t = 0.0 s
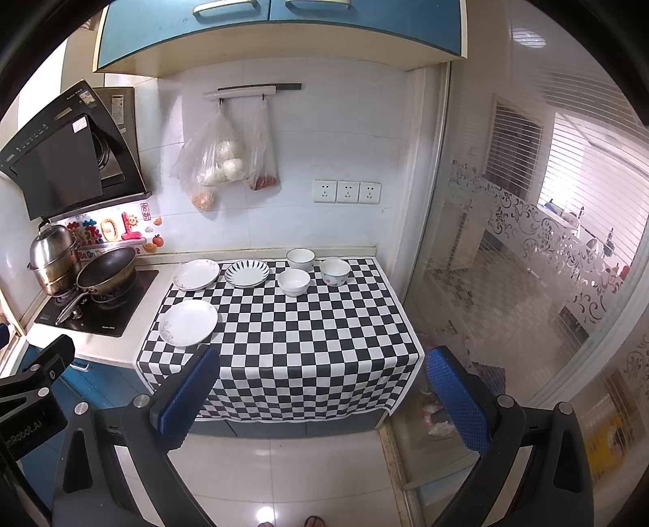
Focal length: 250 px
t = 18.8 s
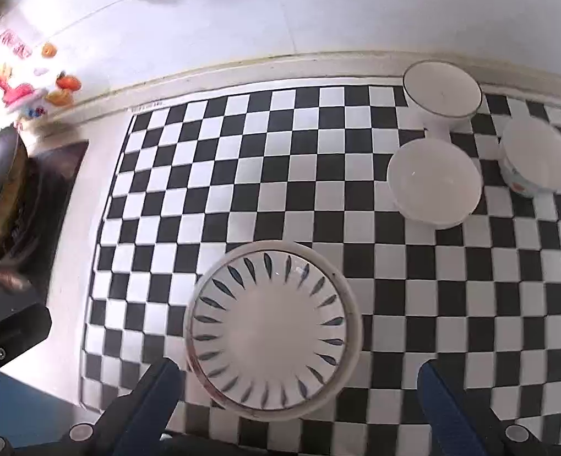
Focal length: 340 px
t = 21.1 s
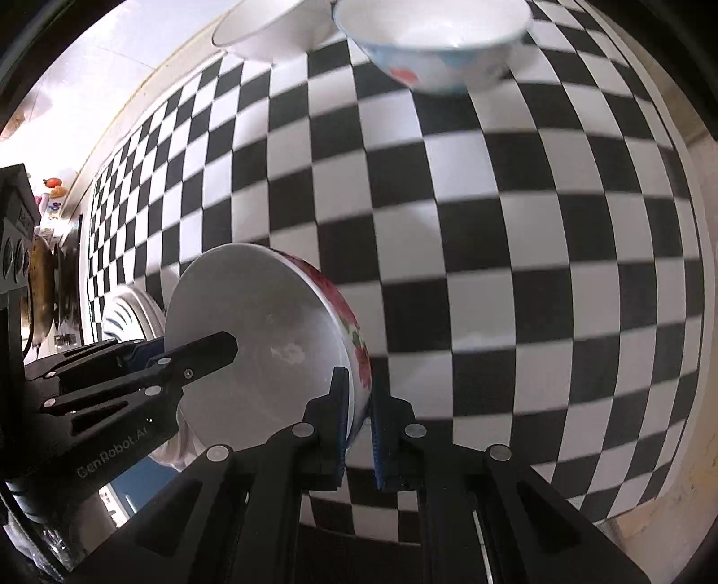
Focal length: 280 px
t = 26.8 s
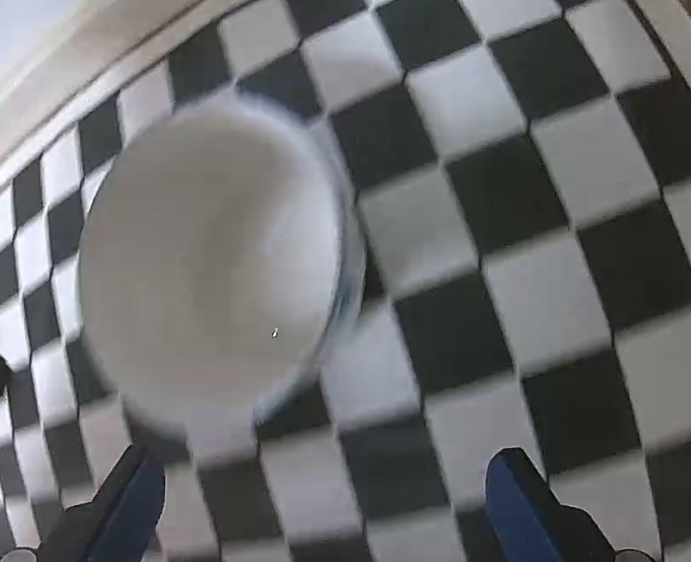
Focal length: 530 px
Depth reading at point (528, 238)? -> 214 millimeters
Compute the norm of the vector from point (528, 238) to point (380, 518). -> 139 millimeters
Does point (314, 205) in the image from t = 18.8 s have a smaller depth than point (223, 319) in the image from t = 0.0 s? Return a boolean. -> True
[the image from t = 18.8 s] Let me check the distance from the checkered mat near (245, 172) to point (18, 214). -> 488 millimeters
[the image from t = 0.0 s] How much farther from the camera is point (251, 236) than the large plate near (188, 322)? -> 294 millimeters
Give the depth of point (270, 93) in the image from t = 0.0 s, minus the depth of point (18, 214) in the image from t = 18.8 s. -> 191 millimeters
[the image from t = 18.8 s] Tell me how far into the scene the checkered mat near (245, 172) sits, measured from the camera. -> 530 millimeters
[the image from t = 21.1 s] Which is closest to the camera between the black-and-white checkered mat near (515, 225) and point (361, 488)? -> The black-and-white checkered mat near (515, 225)
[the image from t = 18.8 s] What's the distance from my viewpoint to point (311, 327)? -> 405 millimeters
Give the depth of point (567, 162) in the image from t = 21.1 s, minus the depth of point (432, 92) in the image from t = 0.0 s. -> -542 millimeters
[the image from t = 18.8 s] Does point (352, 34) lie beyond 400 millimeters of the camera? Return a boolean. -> True
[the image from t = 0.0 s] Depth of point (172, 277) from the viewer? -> 1011 millimeters
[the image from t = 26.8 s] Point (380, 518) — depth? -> 223 millimeters
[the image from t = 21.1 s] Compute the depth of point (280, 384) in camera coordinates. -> 166 millimeters
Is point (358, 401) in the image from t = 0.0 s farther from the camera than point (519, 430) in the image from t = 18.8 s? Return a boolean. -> True
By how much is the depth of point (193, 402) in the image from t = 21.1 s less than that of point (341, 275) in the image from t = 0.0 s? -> 883 millimeters
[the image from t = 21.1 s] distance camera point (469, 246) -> 157 millimeters
